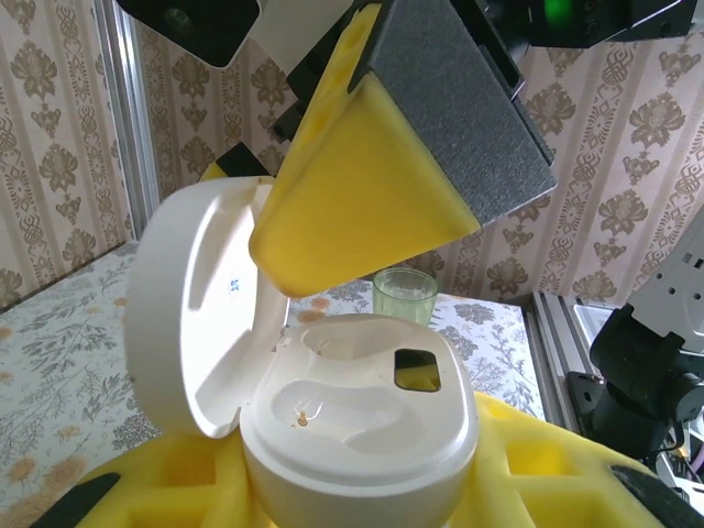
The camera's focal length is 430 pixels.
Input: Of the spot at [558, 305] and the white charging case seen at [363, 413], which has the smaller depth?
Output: the white charging case seen at [363, 413]
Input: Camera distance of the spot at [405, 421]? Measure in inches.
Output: 2.5 in
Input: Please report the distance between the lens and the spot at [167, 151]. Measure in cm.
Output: 77.3 cm
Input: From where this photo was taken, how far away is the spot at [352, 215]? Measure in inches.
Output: 3.0 in
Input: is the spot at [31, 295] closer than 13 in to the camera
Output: no
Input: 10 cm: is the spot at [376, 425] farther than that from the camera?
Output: no
